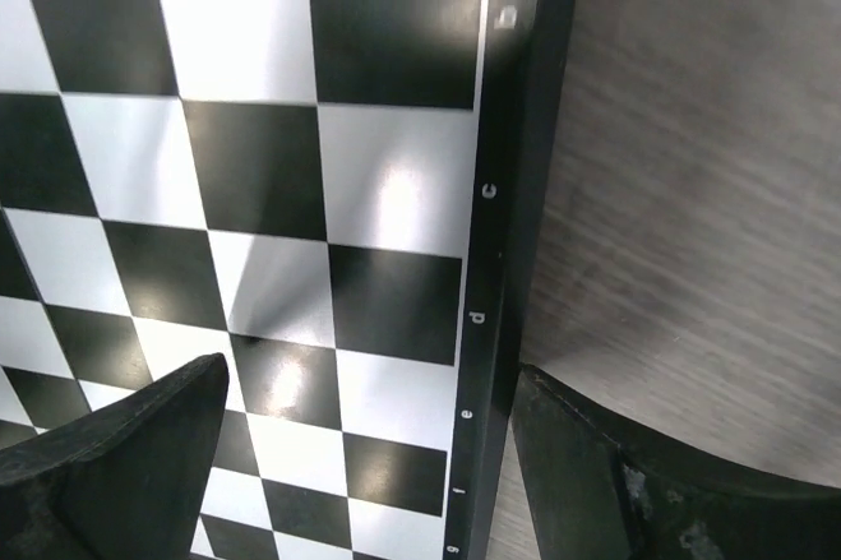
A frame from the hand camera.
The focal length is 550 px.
Input: aim check on the board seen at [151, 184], tolerance 3cm
Answer yes or no.
Output: no
Input: How much reach is still needed along the approach axis to get level with the board in centimeters?
Output: 3.0
